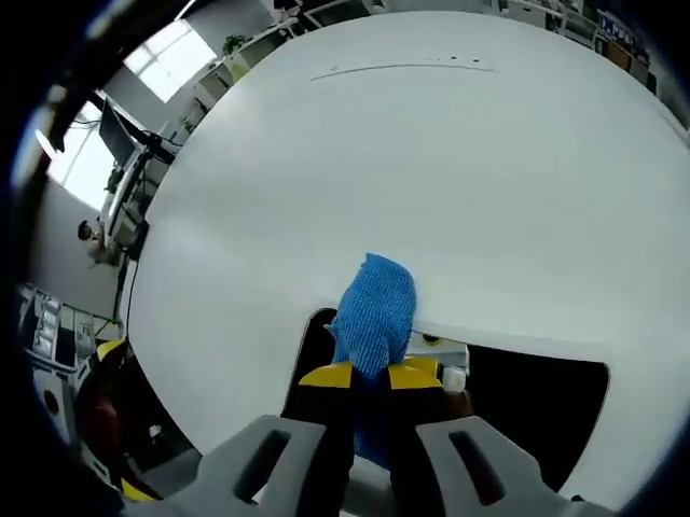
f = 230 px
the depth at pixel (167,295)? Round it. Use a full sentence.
Pixel (167,295) appears at a camera distance of 23 cm.
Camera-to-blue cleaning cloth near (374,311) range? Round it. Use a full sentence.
The blue cleaning cloth near (374,311) appears at a camera distance of 11 cm.
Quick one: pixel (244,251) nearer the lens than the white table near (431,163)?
no
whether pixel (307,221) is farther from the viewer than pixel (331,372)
yes
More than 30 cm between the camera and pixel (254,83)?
yes
